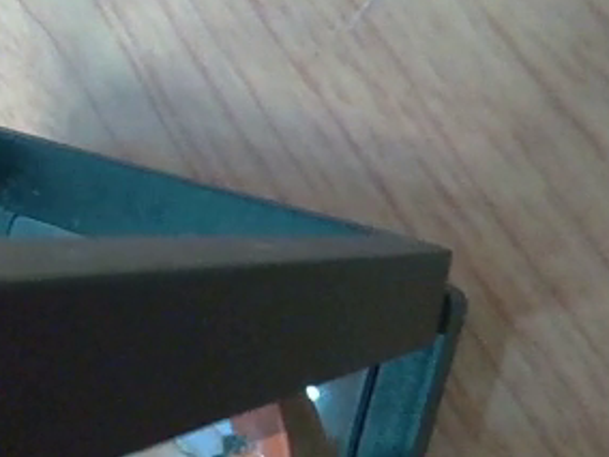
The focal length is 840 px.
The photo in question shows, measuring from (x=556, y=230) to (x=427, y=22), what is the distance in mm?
28

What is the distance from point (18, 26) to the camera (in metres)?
0.130

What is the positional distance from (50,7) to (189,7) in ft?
0.085

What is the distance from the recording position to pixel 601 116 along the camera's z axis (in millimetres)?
96

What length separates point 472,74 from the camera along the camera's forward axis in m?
0.102

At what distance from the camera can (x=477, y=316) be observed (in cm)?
10.1

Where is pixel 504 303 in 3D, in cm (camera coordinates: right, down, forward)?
(2.2, 0.9, 10.0)

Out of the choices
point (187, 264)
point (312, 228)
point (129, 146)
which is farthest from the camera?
point (129, 146)

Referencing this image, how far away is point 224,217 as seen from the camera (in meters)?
0.096

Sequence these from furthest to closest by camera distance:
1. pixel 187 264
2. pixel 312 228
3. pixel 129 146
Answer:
pixel 129 146
pixel 312 228
pixel 187 264

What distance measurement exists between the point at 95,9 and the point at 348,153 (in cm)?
4.7

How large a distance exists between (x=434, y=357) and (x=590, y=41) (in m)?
0.038

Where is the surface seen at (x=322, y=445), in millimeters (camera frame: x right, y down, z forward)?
(2, 26, 103)

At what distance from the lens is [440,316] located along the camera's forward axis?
96mm

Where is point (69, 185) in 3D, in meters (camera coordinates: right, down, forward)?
(-0.031, -0.006, 0.107)

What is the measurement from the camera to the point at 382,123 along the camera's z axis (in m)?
0.106

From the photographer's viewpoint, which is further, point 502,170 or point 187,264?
point 502,170

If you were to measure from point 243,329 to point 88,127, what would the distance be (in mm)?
79

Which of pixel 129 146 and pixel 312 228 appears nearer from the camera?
pixel 312 228

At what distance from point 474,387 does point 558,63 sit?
1.46 inches

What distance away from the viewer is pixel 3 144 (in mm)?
113

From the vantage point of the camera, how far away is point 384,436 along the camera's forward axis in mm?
99
